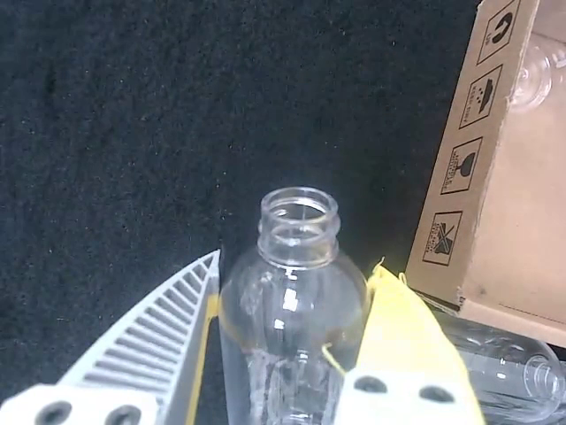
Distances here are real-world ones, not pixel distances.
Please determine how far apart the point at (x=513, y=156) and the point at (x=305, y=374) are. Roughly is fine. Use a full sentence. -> The straight-line distance between the point at (x=513, y=156) and the point at (x=305, y=374) is 16 centimetres.
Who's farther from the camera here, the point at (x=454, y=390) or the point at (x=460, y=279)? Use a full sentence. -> Of the point at (x=454, y=390) and the point at (x=460, y=279), the camera is farther from the point at (x=460, y=279).
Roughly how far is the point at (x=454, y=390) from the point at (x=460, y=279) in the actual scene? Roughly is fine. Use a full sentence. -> Taking depth into account, the point at (x=454, y=390) and the point at (x=460, y=279) are 7 centimetres apart.
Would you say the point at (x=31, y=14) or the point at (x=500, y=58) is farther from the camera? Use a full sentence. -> Comparing the point at (x=500, y=58) and the point at (x=31, y=14), the more distant object is the point at (x=31, y=14).
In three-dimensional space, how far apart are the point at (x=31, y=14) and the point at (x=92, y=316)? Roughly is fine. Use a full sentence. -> From the point at (x=31, y=14) to the point at (x=92, y=316) it is 14 centimetres.
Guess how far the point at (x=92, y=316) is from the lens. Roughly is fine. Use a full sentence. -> The distance from the camera to the point at (x=92, y=316) is 18 centimetres.
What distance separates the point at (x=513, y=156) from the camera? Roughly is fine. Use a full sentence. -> The camera sees the point at (x=513, y=156) at a depth of 20 centimetres.
